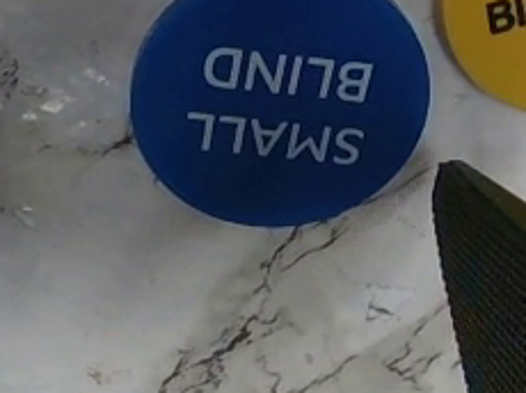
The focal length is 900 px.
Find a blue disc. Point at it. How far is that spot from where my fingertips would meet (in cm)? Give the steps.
Where the fingertips would meet: pixel (200, 181), depth ≈ 14.9 cm
Blue disc: pixel (282, 81), depth ≈ 14.4 cm
Ahead = object depth - fingertip depth = 14.4 - 14.9 = -0.5 cm
Right of the fingertips ≈ 1.3 cm
Down from the fingertips ≈ -1.7 cm
Distance = √(ahead² + right² + down²) = √((-0.5)² + 1.3² + (-1.7)²) = 2.2 cm
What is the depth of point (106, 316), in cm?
17.0
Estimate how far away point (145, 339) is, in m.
0.173
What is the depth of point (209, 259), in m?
0.164
